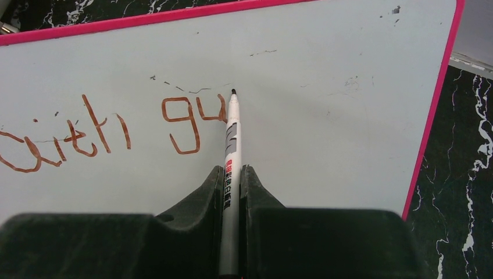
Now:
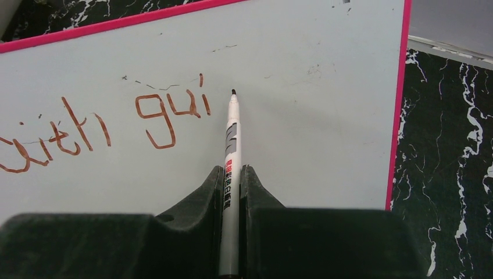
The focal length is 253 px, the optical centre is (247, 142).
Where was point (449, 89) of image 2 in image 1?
[462, 100]
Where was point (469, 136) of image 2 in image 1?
[479, 150]
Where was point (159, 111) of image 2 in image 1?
[186, 115]
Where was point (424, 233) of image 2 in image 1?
[432, 245]
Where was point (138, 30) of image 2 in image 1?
[173, 27]
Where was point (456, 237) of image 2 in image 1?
[463, 250]
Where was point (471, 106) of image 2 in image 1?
[483, 119]
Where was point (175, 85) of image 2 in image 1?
[206, 88]
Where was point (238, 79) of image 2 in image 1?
[273, 86]
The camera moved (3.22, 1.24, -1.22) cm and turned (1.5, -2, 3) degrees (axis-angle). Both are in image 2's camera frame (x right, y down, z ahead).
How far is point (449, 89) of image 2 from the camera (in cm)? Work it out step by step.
In image 1: (462, 100)
Lens distortion: small
With the camera's turn undone = (462, 100) rotated by (-1.5, 2, -3) degrees = (474, 94)
Parallax in x = 474 - 449 = 25 px
Pixels from centre = 474 - 247 = 227 px
Depth = (focal length · move right - pixels from centre · move ahead) / parallax = (253 · 3.22 - 227 · (-1.22)) / 25 = (814.66 - (-276.94)) / 25 = 1091.6 / 25 = 43.7 cm
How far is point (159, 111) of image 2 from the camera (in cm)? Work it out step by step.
In image 1: (186, 115)
Lens distortion: small
With the camera's turn undone = (186, 115) rotated by (-1.5, 2, -3) degrees = (194, 125)
Parallax in x = 194 - 159 = 35 px
Pixels from centre = 194 - 247 = -53 px
Depth = (focal length · move right - pixels from centre · move ahead) / parallax = (253 · 3.22 - (-53) · (-1.22)) / 35 = (814.66 - 64.66) / 35 = 750 / 35 = 21.4 cm
